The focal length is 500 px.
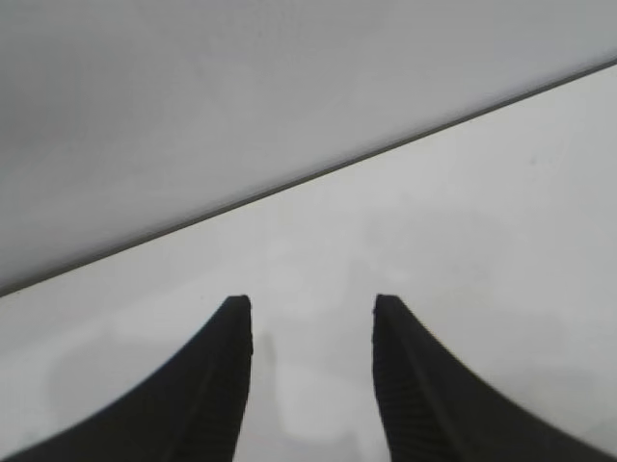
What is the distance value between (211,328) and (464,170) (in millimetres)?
286

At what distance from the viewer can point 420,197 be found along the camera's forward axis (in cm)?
33.9

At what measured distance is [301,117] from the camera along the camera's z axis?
0.278 metres

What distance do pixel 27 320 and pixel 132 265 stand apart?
0.198 feet

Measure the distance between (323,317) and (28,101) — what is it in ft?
0.619

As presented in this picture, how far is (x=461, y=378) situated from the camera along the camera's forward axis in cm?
8.5

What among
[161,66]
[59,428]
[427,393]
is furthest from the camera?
[59,428]

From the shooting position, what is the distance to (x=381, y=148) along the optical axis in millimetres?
359

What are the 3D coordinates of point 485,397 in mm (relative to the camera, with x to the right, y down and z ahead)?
(27, 28, 79)

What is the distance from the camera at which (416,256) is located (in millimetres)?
322

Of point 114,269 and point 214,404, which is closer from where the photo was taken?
point 214,404

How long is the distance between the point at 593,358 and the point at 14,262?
34.0 centimetres

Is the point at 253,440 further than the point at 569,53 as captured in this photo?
No

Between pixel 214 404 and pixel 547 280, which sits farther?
pixel 547 280

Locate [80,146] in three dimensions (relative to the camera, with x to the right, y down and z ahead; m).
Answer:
(-0.102, -0.031, 0.219)

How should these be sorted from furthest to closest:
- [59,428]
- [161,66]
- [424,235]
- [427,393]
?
1. [424,235]
2. [59,428]
3. [161,66]
4. [427,393]

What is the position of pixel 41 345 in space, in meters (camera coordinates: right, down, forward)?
(-0.147, 0.069, 0.270)

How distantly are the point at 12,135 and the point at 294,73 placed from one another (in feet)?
0.402

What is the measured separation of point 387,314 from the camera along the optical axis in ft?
0.359

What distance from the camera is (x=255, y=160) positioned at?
0.974ft

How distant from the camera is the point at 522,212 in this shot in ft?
1.124

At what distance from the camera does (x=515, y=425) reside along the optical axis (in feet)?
0.232

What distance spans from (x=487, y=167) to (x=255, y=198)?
165mm
